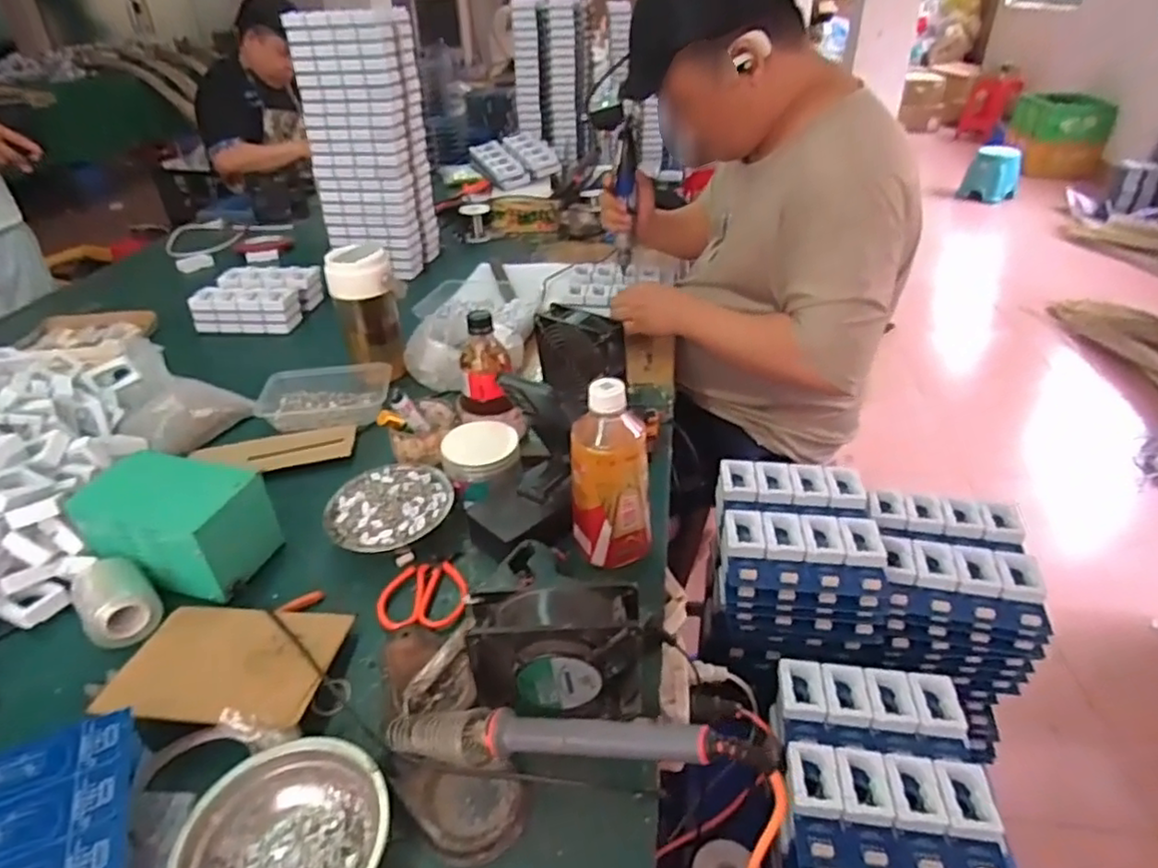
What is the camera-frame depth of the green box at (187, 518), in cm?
63.5
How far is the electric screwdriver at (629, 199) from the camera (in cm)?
112.3
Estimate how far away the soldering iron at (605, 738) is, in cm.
37.5
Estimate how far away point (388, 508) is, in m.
0.67
